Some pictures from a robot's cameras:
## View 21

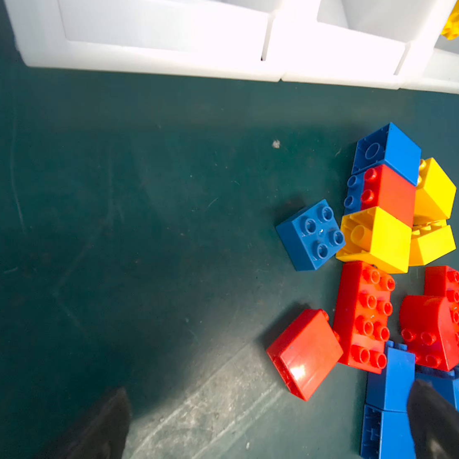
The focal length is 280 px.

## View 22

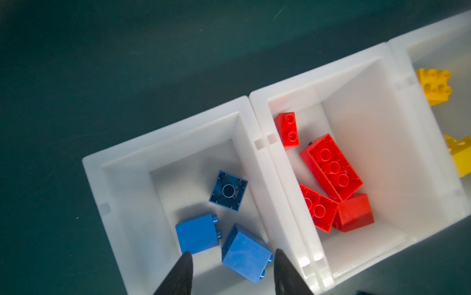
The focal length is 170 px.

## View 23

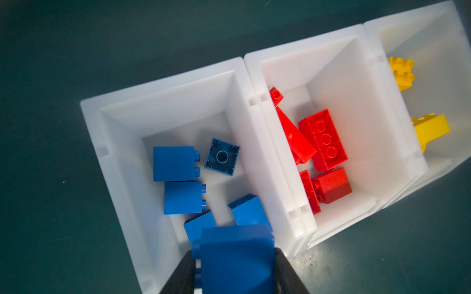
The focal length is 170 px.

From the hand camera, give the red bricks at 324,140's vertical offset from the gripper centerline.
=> Up by 1.3 centimeters.
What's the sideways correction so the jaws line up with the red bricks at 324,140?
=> Right by 11.4 centimeters.
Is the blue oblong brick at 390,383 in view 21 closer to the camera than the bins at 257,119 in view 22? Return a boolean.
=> False
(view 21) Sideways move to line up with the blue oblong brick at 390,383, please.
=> Right by 8.8 centimeters.
